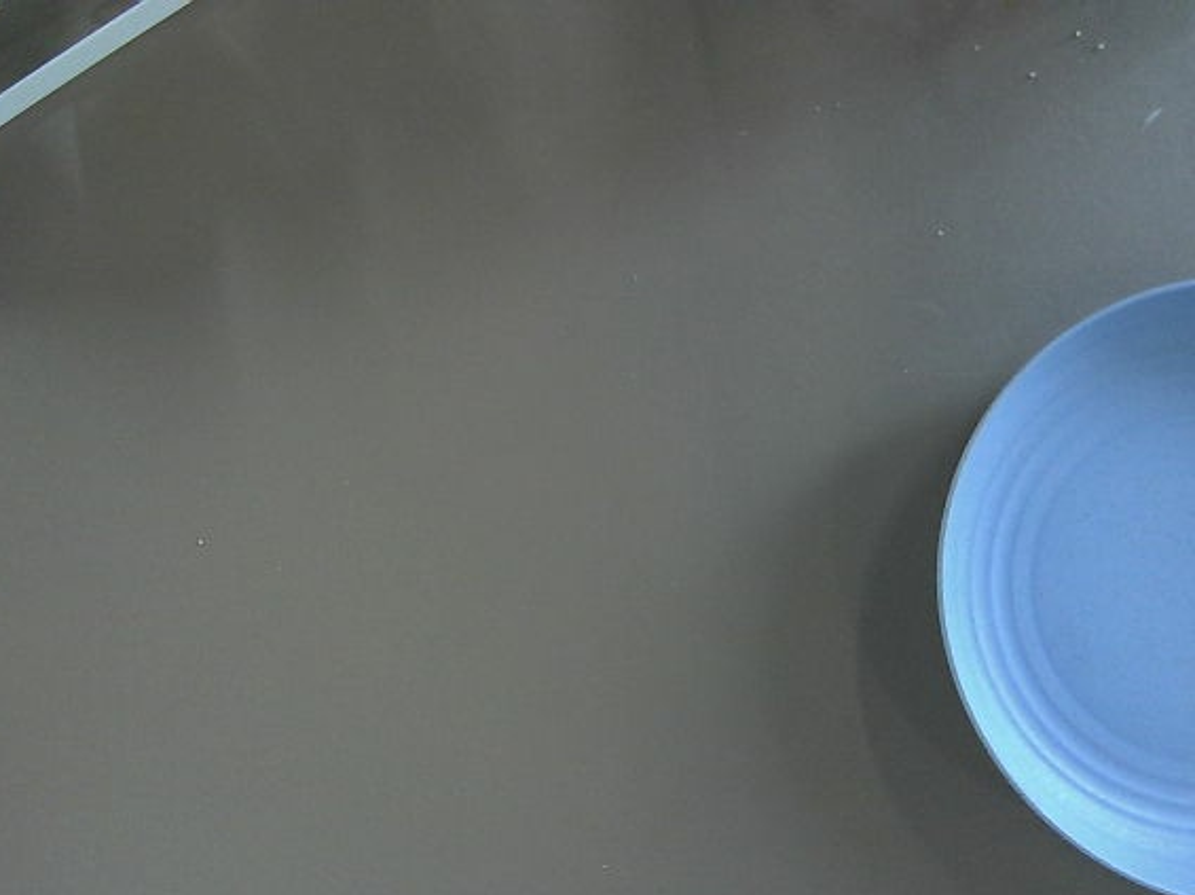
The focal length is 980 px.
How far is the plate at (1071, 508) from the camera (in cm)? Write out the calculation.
Real span: about 17.9 cm
Opposite edges: (1067, 333), (1067, 836)
Apparent span = 836 - 333 = 503 px
Distance from the camera = focal length * real span / apparent span = 980 * 17.9 / 503 = 34.9 cm
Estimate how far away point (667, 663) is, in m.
0.381
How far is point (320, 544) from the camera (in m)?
0.392
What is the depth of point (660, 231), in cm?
39.6
